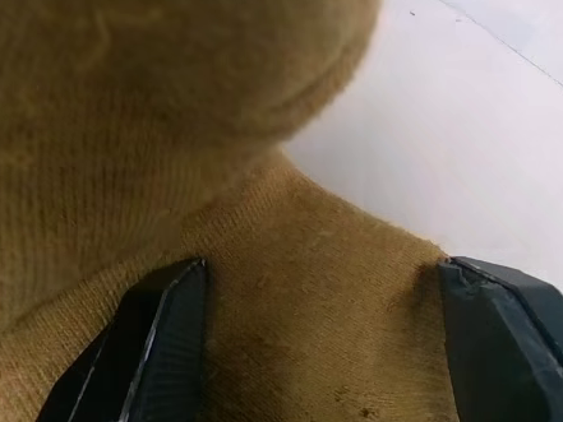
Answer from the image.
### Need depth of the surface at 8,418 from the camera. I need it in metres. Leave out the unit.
0.081

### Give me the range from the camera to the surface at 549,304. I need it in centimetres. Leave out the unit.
7.3

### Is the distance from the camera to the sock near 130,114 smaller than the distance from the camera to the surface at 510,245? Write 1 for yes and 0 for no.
1

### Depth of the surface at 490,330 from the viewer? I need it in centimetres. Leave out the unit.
7.4

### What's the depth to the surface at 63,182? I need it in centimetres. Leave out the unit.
6.6

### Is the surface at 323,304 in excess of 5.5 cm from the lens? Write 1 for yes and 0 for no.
1

